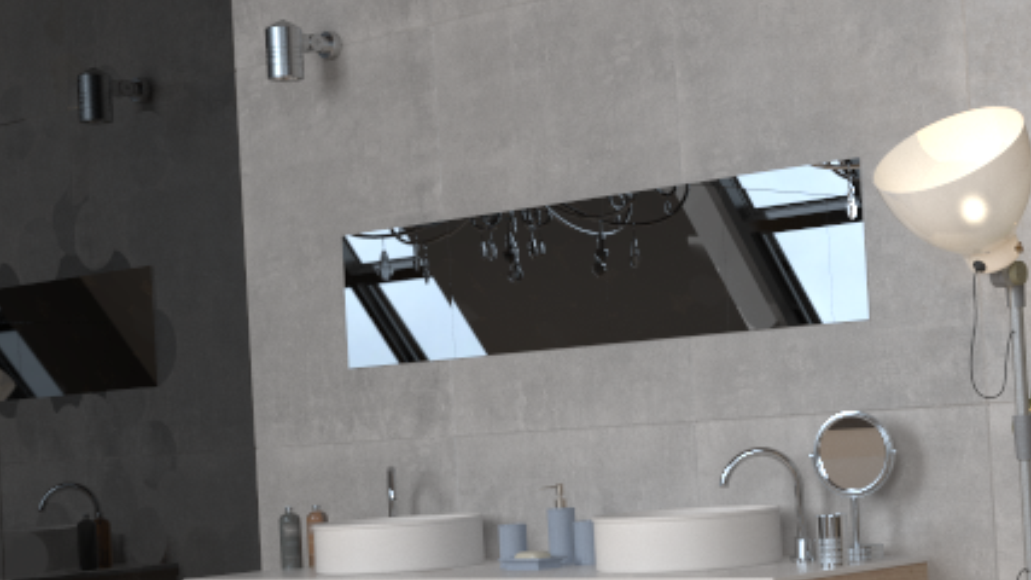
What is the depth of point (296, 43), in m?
5.986
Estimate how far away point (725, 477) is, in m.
4.926
